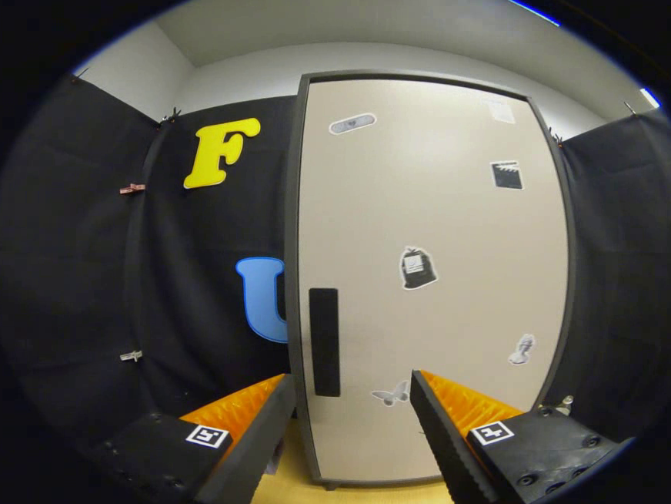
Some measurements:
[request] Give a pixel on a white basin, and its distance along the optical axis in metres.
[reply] I don't see the white basin anywhere in the frame.
